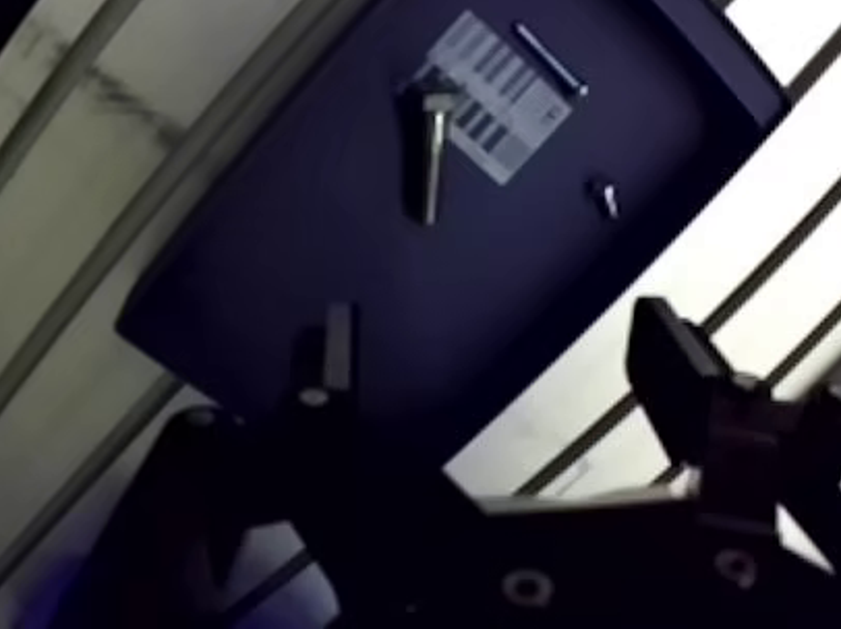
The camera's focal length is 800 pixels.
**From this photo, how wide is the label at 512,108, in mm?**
My estimate is 35 millimeters.

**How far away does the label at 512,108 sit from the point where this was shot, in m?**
0.258 meters.

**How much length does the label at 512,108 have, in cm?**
That's around 5.0 centimeters.

